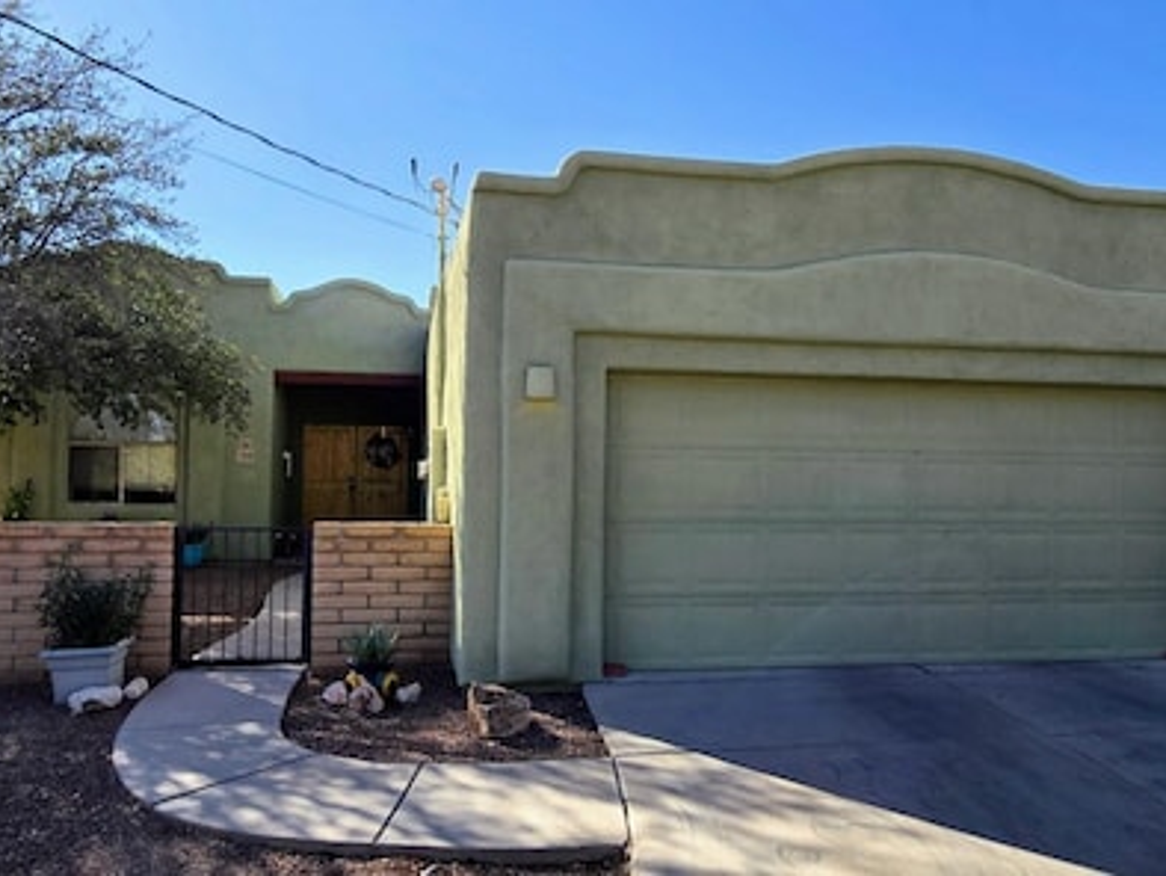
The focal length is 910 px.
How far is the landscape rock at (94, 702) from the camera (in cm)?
553.9
